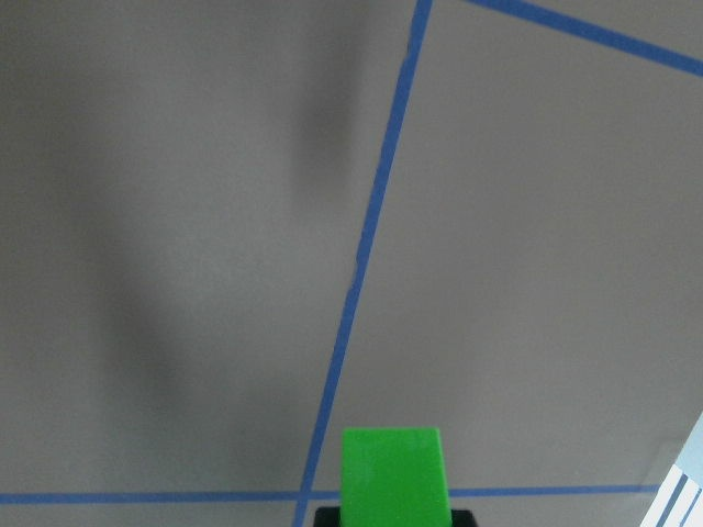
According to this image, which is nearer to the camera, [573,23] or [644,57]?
[573,23]

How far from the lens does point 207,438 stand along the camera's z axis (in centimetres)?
38.9

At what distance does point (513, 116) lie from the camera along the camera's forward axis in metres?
0.351

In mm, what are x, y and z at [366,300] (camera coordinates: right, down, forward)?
(10, 29, 377)

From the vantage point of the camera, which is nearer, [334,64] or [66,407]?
[334,64]

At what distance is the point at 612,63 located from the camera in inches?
13.91

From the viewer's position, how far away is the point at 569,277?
0.415 meters

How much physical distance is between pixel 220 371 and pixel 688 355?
43.5 centimetres

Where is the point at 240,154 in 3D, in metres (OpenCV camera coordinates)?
(-0.070, -0.067, 0.316)

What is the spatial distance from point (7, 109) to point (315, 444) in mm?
315

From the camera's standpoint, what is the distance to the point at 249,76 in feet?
0.985

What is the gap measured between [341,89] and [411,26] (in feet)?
0.187

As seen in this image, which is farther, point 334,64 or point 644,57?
point 644,57

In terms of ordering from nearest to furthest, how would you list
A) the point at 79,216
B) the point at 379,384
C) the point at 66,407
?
the point at 79,216
the point at 66,407
the point at 379,384

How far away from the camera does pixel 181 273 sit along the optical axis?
335 mm

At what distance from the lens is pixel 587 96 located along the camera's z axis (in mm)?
358

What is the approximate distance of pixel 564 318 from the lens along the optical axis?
1.413 ft

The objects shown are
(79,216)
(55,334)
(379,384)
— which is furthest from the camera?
(379,384)

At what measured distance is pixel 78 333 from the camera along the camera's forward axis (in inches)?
13.12

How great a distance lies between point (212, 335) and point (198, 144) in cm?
13.3

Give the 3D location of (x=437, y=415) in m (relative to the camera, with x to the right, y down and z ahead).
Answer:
(0.073, 0.132, 0.437)

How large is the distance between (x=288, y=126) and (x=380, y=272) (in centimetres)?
12.3

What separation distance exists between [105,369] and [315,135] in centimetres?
21.3
